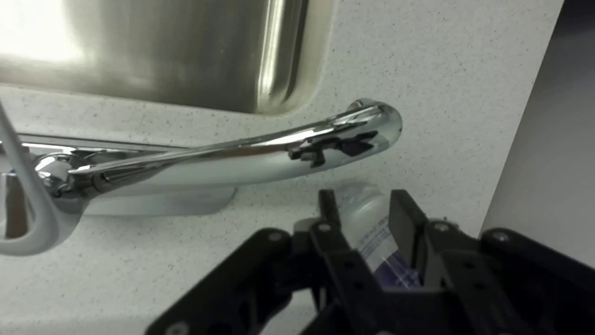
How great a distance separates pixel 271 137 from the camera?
0.187 meters

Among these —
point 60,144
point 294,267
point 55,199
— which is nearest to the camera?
point 294,267

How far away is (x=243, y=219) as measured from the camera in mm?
322

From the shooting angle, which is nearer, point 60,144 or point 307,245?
point 307,245

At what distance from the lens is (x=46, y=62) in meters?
0.359

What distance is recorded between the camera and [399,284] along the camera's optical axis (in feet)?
0.840

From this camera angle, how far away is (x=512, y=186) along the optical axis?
2.141ft

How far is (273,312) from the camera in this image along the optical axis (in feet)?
0.385

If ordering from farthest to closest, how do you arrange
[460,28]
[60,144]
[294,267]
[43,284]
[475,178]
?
1. [475,178]
2. [460,28]
3. [43,284]
4. [60,144]
5. [294,267]

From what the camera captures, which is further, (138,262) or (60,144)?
(138,262)

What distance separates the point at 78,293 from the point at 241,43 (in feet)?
1.003

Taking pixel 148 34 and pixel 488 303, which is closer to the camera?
pixel 488 303

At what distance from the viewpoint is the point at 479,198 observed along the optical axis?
0.413 meters

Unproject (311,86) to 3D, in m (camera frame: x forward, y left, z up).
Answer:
(0.314, -0.012, 0.076)

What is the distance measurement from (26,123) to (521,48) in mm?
452

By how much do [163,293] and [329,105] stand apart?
0.771 feet

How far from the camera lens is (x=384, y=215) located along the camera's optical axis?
30.7cm

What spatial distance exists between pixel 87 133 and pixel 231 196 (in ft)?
0.395

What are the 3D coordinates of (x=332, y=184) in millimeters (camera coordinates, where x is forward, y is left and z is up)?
(340, -34, -16)

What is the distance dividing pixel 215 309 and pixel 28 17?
0.407 m

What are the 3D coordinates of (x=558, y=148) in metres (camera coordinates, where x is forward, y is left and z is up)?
(0.596, -0.454, 0.034)

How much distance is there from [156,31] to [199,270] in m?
0.265

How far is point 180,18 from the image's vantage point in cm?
38.5
